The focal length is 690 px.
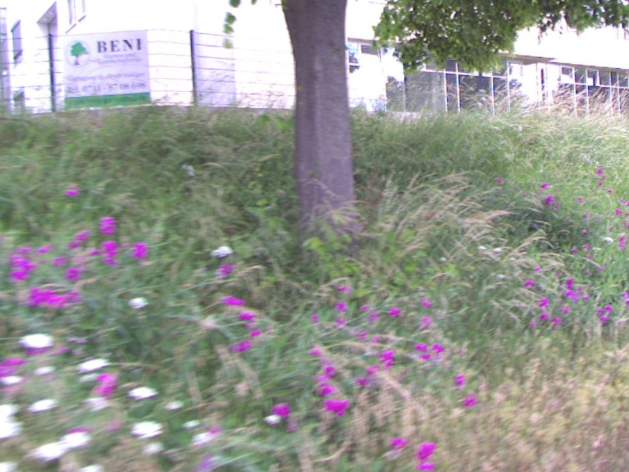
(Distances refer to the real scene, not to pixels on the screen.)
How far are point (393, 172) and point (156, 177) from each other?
277 cm

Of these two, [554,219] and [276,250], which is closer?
[276,250]

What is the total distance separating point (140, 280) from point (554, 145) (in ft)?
23.8

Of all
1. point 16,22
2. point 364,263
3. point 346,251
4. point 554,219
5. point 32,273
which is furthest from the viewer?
point 16,22

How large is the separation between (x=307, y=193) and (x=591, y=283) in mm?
2669

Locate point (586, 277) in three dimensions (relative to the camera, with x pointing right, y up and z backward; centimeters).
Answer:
(233, -34, -572)

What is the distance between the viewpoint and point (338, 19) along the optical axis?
5.21 m

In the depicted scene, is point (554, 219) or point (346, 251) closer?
point (346, 251)

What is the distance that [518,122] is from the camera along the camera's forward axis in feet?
32.5

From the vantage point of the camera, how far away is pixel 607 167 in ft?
32.8

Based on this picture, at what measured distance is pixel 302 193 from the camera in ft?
17.7

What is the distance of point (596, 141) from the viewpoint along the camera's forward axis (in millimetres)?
10792

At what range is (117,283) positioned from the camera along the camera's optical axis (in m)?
4.74

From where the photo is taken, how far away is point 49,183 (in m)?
5.42

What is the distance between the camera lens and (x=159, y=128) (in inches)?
281

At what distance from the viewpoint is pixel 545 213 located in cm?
716

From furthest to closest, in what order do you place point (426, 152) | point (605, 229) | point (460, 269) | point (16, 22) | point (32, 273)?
point (16, 22), point (426, 152), point (605, 229), point (460, 269), point (32, 273)

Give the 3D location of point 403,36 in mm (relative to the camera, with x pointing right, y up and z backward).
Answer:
(1091, 2336, -8186)

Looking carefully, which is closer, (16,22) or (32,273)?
(32,273)

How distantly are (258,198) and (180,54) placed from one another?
12250 millimetres

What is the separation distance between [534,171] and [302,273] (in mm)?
4510

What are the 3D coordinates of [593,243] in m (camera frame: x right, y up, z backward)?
(2.97, -0.08, -7.09)

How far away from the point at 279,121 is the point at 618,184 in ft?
17.6
